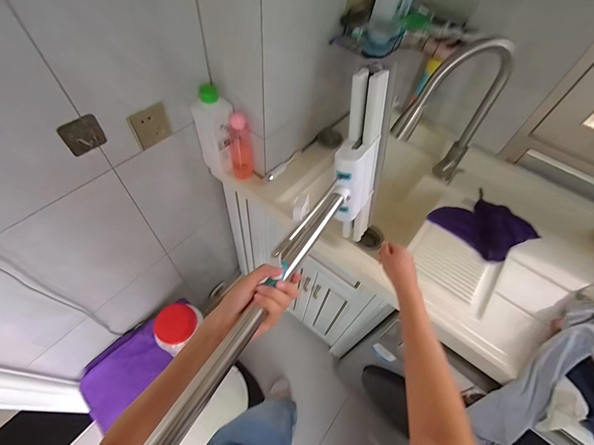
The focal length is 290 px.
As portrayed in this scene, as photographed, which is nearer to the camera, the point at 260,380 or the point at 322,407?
the point at 322,407

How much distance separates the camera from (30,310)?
0.719m

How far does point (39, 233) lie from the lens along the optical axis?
1.997ft

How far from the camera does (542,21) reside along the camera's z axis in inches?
28.96

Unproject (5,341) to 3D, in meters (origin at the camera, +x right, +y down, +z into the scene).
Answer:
(-0.715, 0.292, 0.705)

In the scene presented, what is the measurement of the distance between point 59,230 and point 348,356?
1.232 m

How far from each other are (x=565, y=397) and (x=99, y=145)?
1.028m

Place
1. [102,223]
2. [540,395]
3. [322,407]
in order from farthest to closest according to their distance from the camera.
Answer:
1. [322,407]
2. [102,223]
3. [540,395]

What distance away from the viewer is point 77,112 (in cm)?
53.1

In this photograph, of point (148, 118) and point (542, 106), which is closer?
point (148, 118)

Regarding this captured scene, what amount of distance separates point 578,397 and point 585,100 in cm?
67.7

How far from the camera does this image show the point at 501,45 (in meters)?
0.585

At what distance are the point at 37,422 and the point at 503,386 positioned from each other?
1904mm

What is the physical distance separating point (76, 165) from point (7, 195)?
11.7 cm

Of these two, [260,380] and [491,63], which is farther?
[260,380]

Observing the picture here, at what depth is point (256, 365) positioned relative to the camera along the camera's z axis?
157.8 cm

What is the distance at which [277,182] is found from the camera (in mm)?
879

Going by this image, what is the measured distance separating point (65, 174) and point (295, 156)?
56.9 centimetres

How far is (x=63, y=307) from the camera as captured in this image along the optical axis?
0.791 metres

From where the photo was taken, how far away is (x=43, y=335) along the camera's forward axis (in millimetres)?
784

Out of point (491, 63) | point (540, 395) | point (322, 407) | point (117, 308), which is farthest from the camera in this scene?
point (322, 407)

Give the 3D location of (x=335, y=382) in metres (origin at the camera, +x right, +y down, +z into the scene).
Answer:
(0.185, 0.766, 1.380)

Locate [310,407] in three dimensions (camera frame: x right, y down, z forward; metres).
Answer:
(0.064, 0.894, 1.390)
